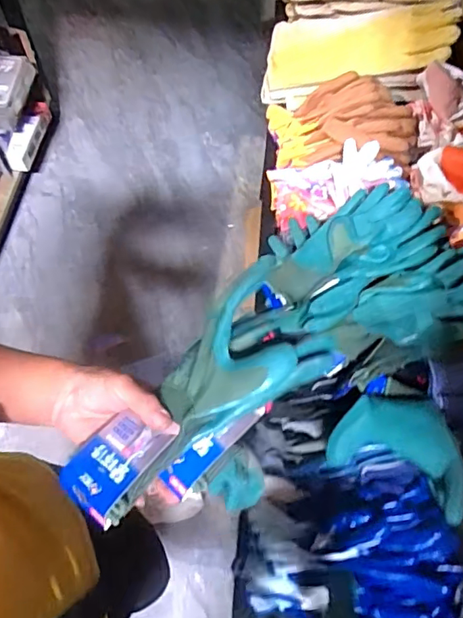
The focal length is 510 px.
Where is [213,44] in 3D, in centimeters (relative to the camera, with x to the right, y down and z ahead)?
(-7.5, -108.1, 210.2)

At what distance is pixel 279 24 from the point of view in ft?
3.380

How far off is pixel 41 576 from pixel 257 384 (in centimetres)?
23.3

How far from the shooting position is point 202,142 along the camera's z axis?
1.908 metres

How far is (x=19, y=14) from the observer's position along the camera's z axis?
63.21 inches

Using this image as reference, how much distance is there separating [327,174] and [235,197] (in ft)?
3.276

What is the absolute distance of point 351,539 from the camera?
0.568 m

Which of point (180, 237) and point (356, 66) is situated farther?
point (180, 237)

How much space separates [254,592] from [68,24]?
2.237 meters

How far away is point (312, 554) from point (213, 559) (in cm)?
77.2

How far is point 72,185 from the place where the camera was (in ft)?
5.940

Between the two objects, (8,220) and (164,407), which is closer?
(164,407)

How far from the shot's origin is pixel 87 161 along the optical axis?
1.932 m

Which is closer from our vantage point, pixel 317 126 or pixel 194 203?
pixel 317 126

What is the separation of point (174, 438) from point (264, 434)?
0.303 m

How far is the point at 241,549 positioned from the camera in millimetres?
636

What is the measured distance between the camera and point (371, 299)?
27.73 inches

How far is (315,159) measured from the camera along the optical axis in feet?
2.865

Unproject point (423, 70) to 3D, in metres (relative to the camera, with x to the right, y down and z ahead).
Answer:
(0.329, -0.410, 0.892)

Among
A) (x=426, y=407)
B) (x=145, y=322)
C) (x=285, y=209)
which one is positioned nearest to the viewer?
(x=426, y=407)

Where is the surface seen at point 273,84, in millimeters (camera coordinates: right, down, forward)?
(82, -436, 1002)

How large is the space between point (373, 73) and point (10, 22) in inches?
50.47

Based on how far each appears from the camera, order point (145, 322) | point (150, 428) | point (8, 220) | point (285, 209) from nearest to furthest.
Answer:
1. point (150, 428)
2. point (285, 209)
3. point (145, 322)
4. point (8, 220)
